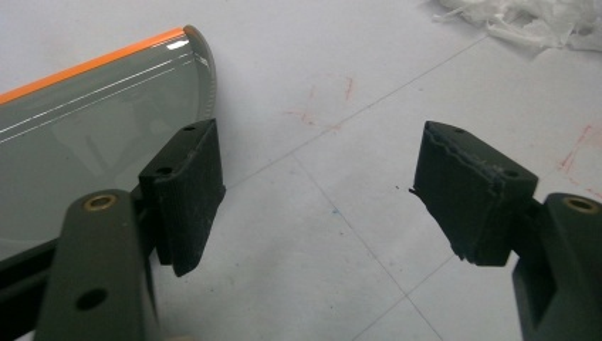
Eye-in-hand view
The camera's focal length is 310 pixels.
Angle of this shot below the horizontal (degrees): 61
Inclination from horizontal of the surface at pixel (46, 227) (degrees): 0
